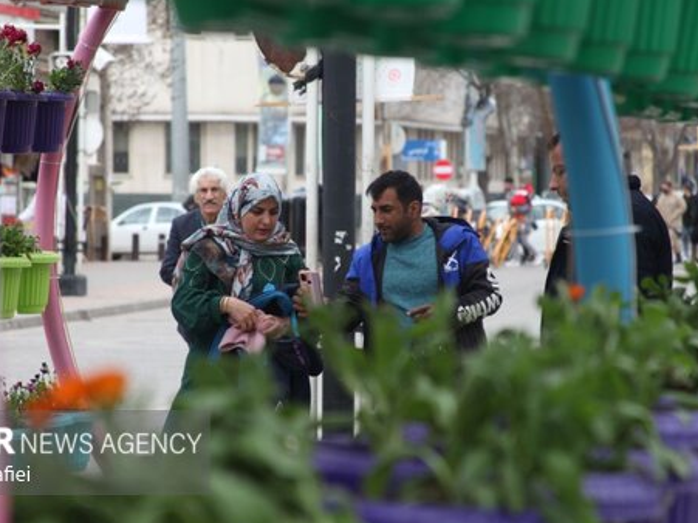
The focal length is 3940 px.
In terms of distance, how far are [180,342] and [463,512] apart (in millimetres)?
36056

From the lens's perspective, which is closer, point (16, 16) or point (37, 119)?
point (37, 119)

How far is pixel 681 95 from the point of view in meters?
8.62

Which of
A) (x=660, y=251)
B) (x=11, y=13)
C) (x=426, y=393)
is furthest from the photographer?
(x=11, y=13)

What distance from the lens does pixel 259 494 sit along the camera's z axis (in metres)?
5.20

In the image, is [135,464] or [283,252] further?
[283,252]

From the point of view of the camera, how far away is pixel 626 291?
28.0 ft

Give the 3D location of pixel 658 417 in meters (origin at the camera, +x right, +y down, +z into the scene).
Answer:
(0.56, 0.28, 7.15)

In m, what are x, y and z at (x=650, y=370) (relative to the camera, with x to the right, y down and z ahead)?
(0.57, 0.20, 7.40)

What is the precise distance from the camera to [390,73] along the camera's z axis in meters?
36.5

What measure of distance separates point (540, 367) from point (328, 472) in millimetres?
411

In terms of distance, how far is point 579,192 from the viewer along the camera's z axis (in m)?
8.36

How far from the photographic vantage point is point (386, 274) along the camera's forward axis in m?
15.1

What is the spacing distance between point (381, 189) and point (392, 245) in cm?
25

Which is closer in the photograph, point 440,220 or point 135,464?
point 135,464

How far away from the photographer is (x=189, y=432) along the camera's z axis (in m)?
5.71

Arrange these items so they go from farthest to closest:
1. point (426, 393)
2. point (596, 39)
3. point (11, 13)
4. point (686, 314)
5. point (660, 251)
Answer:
1. point (11, 13)
2. point (660, 251)
3. point (686, 314)
4. point (596, 39)
5. point (426, 393)

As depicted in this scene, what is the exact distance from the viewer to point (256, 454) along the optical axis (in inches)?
211

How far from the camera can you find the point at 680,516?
720cm

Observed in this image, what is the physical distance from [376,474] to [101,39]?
11.6 metres

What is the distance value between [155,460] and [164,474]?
252 mm

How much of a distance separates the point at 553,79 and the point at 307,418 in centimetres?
231

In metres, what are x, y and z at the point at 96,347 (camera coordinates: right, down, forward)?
(-2.60, 0.88, 40.57)
